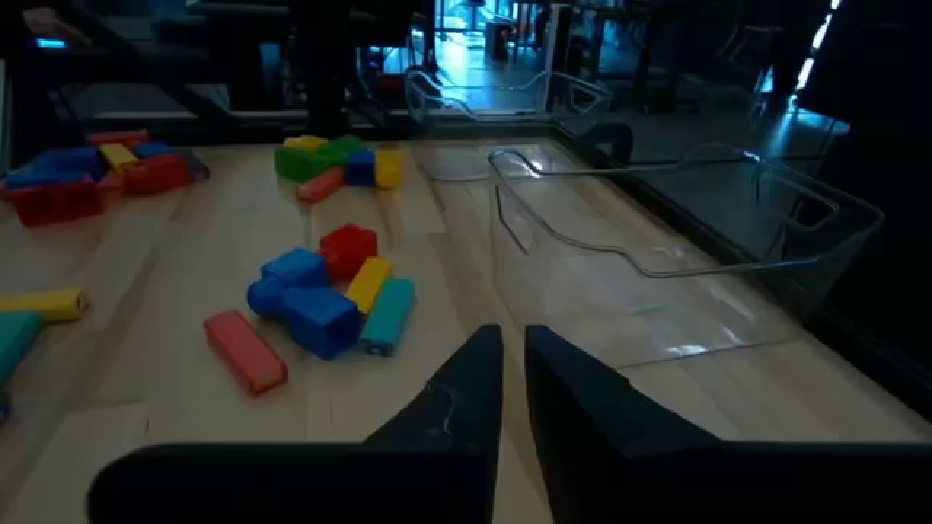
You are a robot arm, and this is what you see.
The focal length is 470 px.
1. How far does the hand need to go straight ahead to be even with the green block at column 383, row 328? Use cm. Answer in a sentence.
Measured along the approach axis, the fingertips are short of the green block at column 383, row 328 by 19.8 centimetres.
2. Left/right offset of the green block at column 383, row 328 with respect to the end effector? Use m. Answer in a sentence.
Measured left/right from the fingertips, the green block at column 383, row 328 sits 0.071 metres to the left.
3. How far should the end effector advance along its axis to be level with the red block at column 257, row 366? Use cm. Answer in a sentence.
Projected onto the approach axis, the distance from the fingertips to the red block at column 257, row 366 comes to 15.6 centimetres.
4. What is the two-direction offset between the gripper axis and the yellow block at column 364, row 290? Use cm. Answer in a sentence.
Aligning the claw with the yellow block at column 364, row 290 in the gripper's frame takes 9.2 centimetres to the left and 9.2 centimetres down.
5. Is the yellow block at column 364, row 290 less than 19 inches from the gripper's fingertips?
Yep.
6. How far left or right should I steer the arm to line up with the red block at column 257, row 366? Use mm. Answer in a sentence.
In the left-right direction, the red block at column 257, row 366 is displaced from the claw by 143 millimetres to the left.
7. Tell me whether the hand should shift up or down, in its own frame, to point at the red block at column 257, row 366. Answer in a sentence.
In the gripper's own frame, the vertical direction toward the red block at column 257, row 366 is down.
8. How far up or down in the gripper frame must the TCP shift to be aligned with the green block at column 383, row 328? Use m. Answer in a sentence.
For the arm to point straight at the green block at column 383, row 328, its up/down shift in the gripper frame is 0.103 metres down.
